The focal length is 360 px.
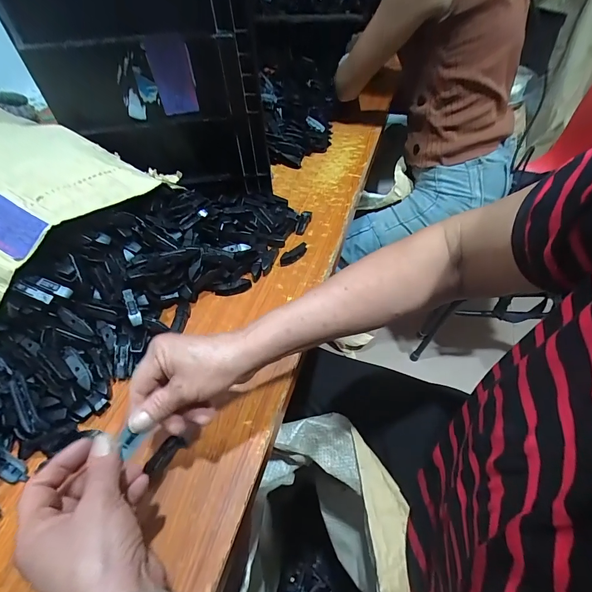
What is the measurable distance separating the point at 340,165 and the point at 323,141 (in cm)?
8.4

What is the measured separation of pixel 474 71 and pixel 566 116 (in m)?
1.20

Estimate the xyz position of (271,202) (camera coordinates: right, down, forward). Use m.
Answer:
(-0.043, -0.164, 0.623)

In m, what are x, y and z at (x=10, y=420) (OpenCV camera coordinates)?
(-0.296, 0.129, 0.368)

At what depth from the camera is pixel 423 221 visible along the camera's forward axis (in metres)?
0.74

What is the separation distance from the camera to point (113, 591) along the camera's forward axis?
203 mm

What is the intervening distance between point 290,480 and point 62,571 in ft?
1.12

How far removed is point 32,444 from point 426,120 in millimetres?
796

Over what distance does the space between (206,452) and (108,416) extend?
12.5 cm

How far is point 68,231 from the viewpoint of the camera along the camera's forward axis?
422mm

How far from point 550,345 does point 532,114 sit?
1308 millimetres

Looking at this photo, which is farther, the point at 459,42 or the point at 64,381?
the point at 459,42

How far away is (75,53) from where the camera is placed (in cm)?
46.4

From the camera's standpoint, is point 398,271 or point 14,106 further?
point 14,106

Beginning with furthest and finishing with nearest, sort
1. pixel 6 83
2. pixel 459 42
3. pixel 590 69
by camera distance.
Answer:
pixel 590 69
pixel 6 83
pixel 459 42

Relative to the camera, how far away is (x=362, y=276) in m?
0.34

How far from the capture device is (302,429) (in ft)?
1.54

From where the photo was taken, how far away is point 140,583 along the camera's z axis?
0.21m

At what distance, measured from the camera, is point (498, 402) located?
244 mm

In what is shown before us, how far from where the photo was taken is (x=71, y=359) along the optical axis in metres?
0.40

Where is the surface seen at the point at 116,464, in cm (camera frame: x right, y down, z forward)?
(-13.7, 12.9, 27.1)

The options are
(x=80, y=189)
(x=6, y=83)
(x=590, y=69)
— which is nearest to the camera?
(x=80, y=189)
